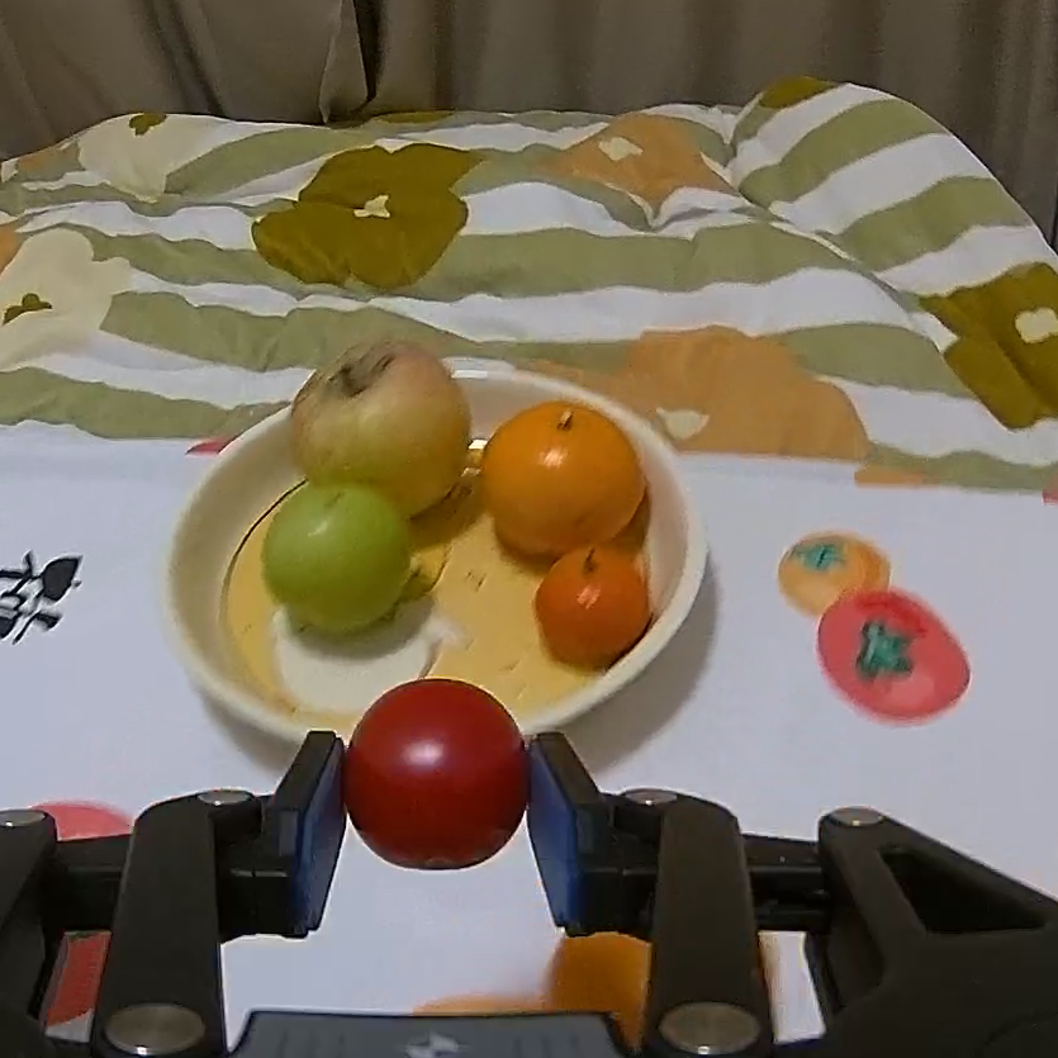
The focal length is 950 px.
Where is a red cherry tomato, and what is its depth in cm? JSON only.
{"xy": [437, 760], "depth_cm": 13.0}
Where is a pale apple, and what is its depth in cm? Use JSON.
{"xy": [382, 417], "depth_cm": 34.5}
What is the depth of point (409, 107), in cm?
126.1
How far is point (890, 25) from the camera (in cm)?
109.6
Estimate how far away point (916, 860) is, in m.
0.08
